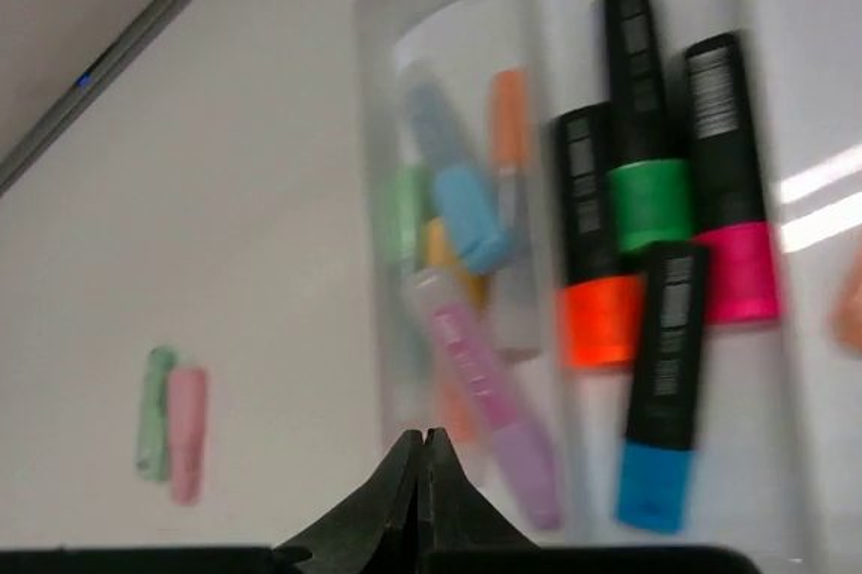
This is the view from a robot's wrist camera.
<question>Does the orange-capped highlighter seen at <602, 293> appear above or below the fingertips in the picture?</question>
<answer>above</answer>
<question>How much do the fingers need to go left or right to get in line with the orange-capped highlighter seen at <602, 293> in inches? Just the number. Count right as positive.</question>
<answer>2.6</answer>
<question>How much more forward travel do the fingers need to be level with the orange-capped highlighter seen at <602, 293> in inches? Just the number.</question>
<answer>3.4</answer>
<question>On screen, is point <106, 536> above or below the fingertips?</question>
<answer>below</answer>
